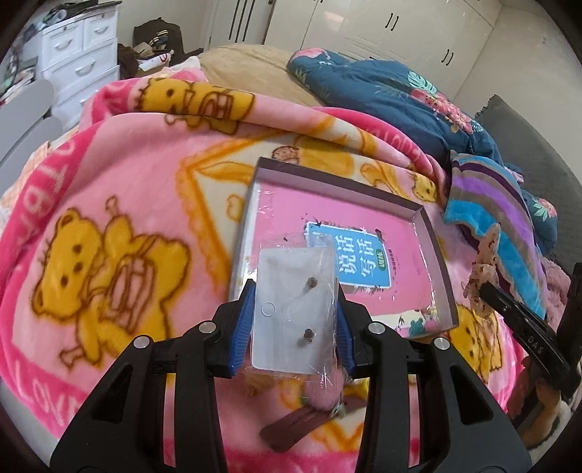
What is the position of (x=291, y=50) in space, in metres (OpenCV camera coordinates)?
(0.005, -1.982, 1.857)

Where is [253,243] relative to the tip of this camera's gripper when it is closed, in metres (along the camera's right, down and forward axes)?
(-0.043, -0.022, 0.129)

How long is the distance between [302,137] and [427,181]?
0.32m

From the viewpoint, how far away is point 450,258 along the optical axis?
35.7cm

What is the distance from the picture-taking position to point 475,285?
17.1cm

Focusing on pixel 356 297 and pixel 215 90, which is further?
pixel 215 90

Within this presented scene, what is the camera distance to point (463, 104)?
1812 millimetres

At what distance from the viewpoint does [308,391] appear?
0.17 metres

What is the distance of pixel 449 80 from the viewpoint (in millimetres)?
1746

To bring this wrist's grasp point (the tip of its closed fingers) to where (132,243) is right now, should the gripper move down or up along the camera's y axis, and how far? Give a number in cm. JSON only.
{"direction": "up", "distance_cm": 2.2}

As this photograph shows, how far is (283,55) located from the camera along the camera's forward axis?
3.270ft

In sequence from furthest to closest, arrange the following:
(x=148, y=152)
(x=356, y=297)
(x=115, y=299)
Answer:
(x=148, y=152)
(x=356, y=297)
(x=115, y=299)

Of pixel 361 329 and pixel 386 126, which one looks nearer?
pixel 361 329

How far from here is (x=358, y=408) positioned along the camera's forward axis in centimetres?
17.6

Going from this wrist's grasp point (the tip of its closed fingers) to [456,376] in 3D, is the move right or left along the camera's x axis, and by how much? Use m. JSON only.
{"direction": "right", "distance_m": 0.058}

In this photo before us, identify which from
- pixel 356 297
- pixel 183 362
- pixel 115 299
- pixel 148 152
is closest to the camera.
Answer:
pixel 183 362

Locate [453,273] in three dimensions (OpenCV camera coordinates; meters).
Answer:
(0.310, 0.077, 0.339)

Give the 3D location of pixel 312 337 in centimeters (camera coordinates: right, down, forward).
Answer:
(1.0, 4.7, 9.3)

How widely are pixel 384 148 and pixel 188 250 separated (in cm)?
43.8

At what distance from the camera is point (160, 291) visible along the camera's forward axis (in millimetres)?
194

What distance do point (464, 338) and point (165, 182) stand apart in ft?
1.72

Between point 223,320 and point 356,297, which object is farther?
point 356,297

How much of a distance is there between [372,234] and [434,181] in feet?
1.05

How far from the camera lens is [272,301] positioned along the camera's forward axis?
10.3 cm

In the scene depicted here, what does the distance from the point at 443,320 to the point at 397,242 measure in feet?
0.49

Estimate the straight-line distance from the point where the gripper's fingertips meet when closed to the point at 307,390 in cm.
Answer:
11.4

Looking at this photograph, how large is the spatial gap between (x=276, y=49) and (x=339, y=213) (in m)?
1.38
